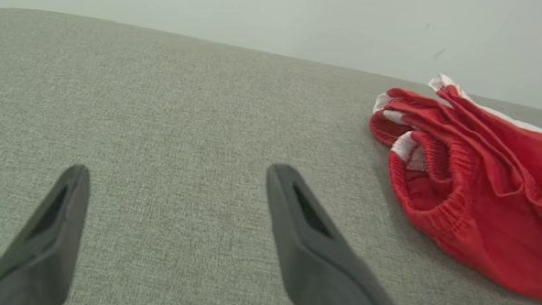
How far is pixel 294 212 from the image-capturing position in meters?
0.091

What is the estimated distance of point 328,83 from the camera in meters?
0.416

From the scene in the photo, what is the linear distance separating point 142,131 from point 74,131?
42mm

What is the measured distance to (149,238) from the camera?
0.695 ft

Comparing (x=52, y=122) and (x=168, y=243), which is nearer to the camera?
(x=168, y=243)

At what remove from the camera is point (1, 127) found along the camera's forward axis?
24.5cm

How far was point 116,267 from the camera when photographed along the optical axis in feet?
0.638

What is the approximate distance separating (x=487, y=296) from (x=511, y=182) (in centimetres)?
5.7

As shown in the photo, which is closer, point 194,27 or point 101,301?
point 101,301

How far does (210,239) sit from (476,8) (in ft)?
1.806

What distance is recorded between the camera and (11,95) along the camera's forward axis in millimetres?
275

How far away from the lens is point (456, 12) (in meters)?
0.629

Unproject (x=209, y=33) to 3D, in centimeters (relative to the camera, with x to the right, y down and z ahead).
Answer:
(-8.5, -16.5, 61.2)

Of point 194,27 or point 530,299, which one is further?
point 194,27

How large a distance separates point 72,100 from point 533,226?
270 mm

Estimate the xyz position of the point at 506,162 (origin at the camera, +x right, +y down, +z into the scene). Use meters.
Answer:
(0.115, 0.005, 0.250)

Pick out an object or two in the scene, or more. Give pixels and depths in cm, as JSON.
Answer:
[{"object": "red garment", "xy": [529, 221], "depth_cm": 24.3}]

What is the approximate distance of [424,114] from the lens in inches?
10.95
